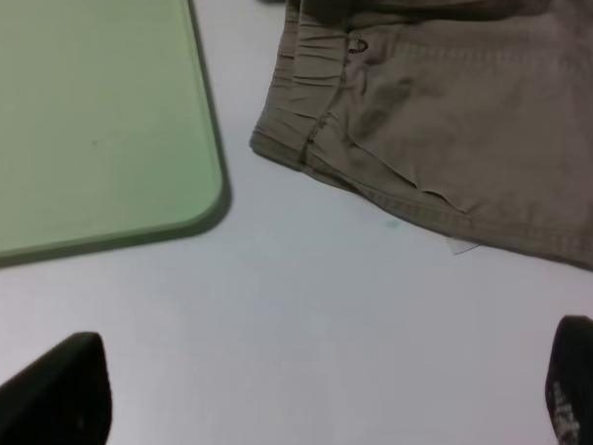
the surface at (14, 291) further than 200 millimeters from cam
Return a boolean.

true

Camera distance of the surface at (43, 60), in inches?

I'd estimate 18.5 inches.

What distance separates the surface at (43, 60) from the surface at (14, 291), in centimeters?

Looks like 19.6 centimeters.

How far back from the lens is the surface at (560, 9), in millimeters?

Roughly 498 millimeters.

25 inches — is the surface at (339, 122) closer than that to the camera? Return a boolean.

true

